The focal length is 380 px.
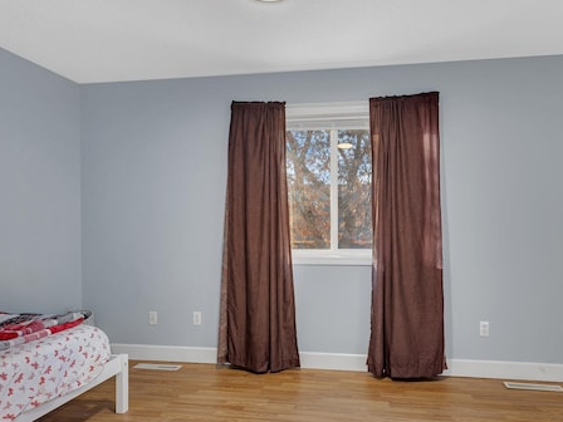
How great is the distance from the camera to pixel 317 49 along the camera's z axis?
116 inches

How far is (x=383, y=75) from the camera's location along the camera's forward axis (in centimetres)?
316

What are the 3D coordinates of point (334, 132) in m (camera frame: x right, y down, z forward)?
(0.49, -0.69, 3.38)

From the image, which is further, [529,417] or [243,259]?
[243,259]

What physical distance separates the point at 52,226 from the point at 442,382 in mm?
3506

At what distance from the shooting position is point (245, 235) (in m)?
3.32

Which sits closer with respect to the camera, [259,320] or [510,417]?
[510,417]

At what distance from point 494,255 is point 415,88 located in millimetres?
1510

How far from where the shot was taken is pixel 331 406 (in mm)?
2499

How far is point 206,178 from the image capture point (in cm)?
354

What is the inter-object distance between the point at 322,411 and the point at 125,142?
114 inches

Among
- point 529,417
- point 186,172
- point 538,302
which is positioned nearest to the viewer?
point 529,417

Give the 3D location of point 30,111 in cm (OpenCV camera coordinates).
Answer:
(-200, -80, 342)

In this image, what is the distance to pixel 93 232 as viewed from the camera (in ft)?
12.5

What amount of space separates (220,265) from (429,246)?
1.80 metres

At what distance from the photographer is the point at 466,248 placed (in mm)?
2919

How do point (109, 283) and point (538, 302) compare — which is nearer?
point (538, 302)

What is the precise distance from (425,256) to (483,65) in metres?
1.61

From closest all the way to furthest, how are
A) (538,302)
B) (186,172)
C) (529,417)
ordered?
1. (529,417)
2. (538,302)
3. (186,172)

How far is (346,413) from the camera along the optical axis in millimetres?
2382

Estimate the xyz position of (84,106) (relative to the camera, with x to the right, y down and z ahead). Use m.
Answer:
(-1.80, -0.97, 3.88)

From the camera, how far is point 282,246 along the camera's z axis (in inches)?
127

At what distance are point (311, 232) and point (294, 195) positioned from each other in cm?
37
